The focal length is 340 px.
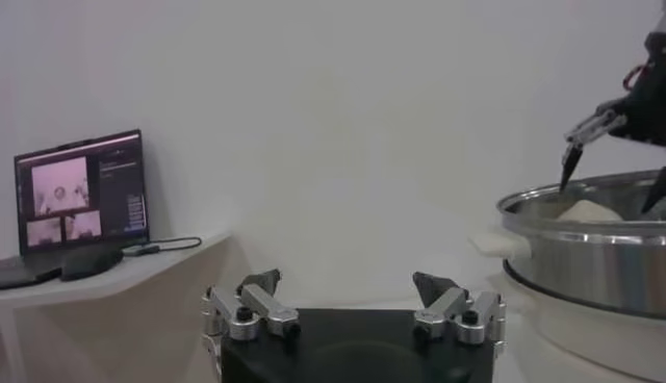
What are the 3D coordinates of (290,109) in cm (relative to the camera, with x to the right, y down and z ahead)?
(-9.4, -17.9, 73.9)

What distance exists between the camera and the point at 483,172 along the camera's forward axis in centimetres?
67.2

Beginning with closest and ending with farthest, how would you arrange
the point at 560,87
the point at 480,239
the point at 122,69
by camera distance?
1. the point at 480,239
2. the point at 560,87
3. the point at 122,69

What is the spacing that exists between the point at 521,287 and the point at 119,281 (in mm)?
502

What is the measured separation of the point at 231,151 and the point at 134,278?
0.361m

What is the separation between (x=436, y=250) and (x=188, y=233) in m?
0.559

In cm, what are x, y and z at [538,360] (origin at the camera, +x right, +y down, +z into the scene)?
(22.0, 18.0, 36.5)

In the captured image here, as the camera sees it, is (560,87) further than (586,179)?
Yes

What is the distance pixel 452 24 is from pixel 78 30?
0.873 m

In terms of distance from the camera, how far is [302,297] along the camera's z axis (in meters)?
0.758

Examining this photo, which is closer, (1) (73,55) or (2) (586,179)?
(2) (586,179)

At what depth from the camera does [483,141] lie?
2.192 ft

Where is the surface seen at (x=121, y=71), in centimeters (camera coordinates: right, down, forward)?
(-51.1, -29.1, 81.2)

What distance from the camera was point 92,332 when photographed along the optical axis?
0.873 meters

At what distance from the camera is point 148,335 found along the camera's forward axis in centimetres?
84.2

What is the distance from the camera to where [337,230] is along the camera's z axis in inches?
28.91

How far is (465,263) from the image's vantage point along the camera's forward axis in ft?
2.260

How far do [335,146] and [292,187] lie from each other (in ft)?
0.425

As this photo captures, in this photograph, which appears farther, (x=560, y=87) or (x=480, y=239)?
(x=560, y=87)

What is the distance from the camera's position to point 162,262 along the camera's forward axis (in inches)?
21.46

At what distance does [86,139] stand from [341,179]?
617 mm

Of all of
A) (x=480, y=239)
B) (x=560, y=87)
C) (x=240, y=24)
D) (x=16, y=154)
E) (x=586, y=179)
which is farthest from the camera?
(x=16, y=154)

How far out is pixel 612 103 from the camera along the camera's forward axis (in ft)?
1.263
